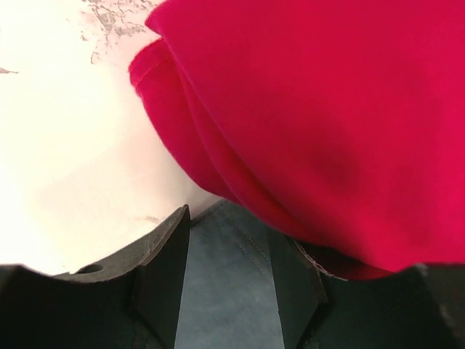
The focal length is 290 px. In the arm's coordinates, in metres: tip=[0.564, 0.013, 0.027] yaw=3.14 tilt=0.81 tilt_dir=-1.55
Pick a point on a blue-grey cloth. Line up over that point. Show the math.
Blue-grey cloth: at (228, 303)
Where the gripper would land: (228, 212)
Gap right in the picture ≈ 0.000 m
Gap up in the picture ≈ -0.053 m
Picture right, in the arm's axes = (cos(yaw), sin(yaw)) = (cos(3.14), sin(3.14)) = (-1.000, 0.002)
Picture up, in the arm's axes = (-sin(yaw), cos(yaw)) = (-0.002, -1.000)
Move = gap right · picture right + gap up · picture up = 0.000 · (-1.000, 0.002) + (-0.053) · (-0.002, -1.000) = (0.000, 0.053) m
Goal = tip + move = (0.564, 0.013) + (0.000, 0.053) = (0.564, 0.066) m
Distance to move = √(0.000² + 0.053²) = 0.053 m
Lined up before moving (within 0.02 m)? 0.053 ≥ 0.02, so no
